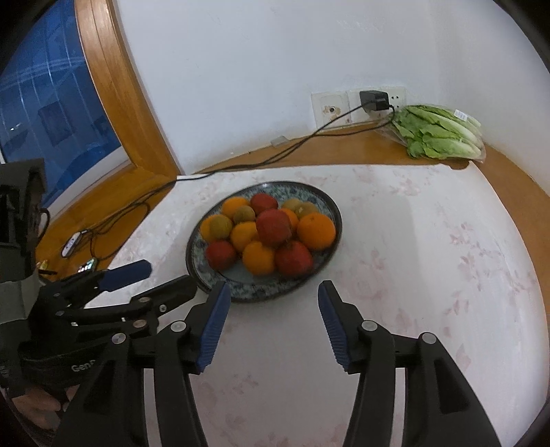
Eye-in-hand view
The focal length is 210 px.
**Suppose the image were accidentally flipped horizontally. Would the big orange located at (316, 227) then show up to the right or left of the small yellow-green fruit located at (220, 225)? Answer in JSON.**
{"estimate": "left"}

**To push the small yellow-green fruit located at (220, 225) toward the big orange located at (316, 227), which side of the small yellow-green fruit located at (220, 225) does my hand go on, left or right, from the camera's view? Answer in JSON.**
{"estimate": "left"}

